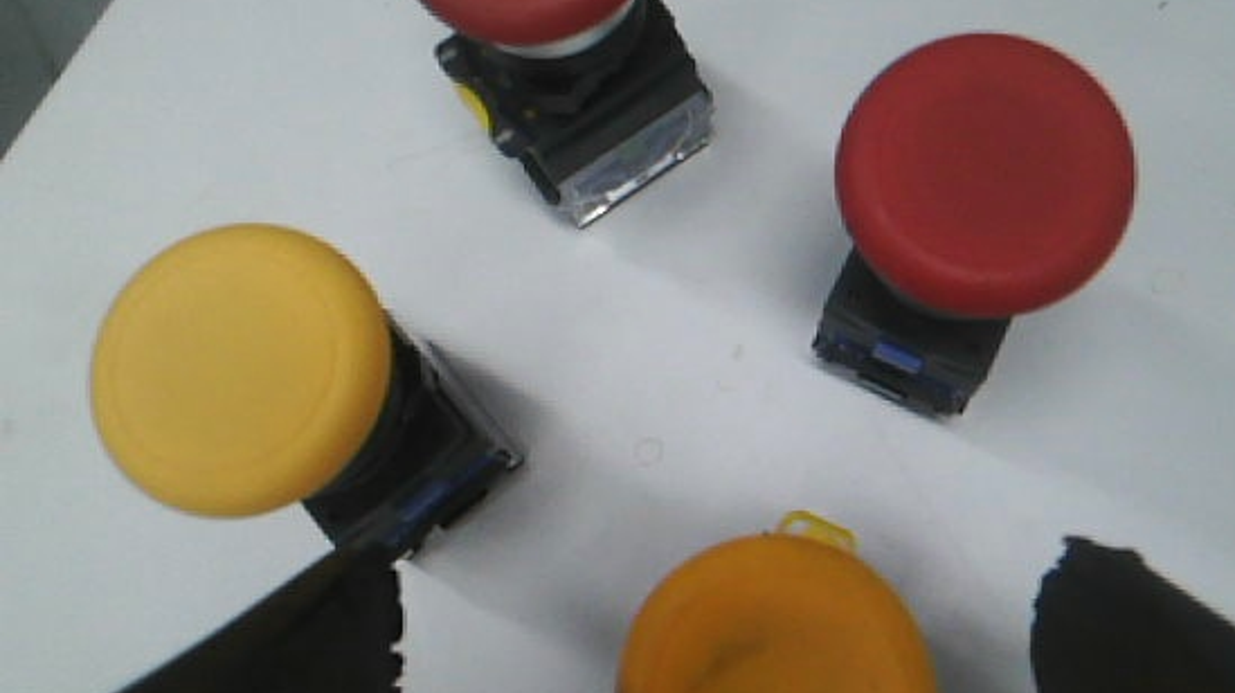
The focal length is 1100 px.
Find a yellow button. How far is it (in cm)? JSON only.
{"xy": [241, 349], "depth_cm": 14.2}
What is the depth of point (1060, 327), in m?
0.215
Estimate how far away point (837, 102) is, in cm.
22.7
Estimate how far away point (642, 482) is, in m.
0.211
